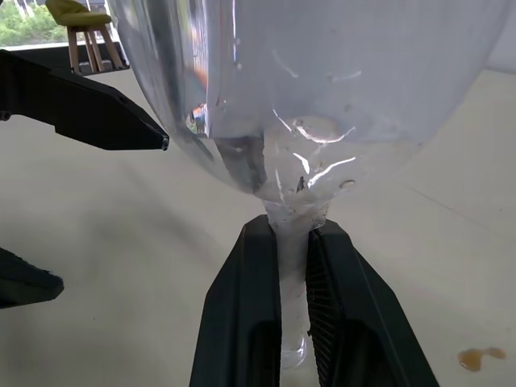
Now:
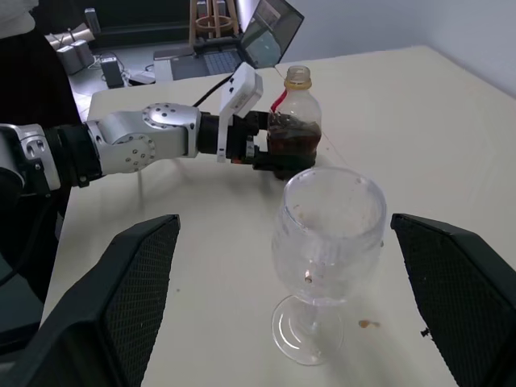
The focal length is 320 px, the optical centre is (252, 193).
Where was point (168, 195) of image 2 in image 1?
out of view
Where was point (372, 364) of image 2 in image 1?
out of view
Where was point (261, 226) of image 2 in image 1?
[189, 230]
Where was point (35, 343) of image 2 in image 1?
on the gripper
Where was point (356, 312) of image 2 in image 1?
[459, 343]
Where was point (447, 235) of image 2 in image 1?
on the gripper
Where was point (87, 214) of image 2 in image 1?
out of view
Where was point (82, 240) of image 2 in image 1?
out of view
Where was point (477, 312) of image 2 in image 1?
on the gripper
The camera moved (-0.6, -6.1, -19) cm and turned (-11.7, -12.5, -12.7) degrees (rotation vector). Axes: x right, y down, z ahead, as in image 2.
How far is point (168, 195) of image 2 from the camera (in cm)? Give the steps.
Same point in image 1: out of view, so can't triangulate
Estimated depth ≈ 42.0 cm
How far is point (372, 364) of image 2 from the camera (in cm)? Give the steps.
Same point in image 1: out of view, so can't triangulate
Estimated depth ≈ 27.4 cm
